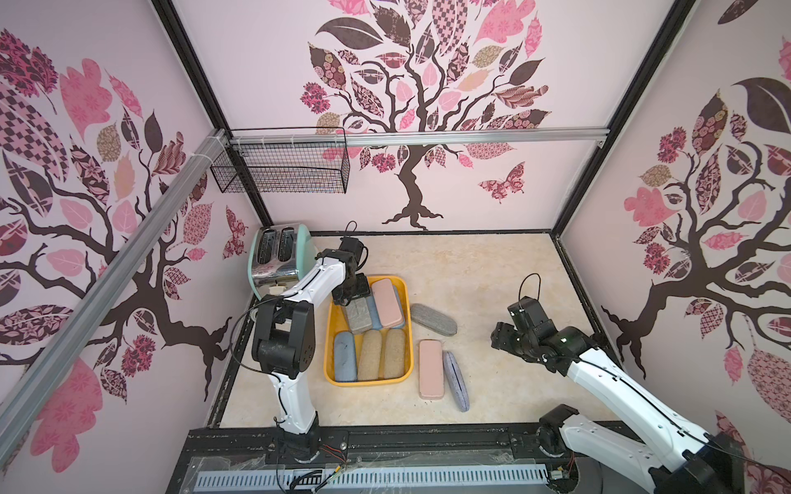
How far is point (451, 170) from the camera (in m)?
1.07
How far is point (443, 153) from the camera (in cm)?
102.5
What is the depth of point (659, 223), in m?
0.79
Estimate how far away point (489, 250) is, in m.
1.18
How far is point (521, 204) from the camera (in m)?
1.19
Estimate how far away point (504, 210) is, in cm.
121.0
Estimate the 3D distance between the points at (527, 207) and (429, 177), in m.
0.43
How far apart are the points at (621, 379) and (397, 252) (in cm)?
81.6
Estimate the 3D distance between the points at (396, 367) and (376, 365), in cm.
5.8
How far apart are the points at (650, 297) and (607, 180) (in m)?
0.41
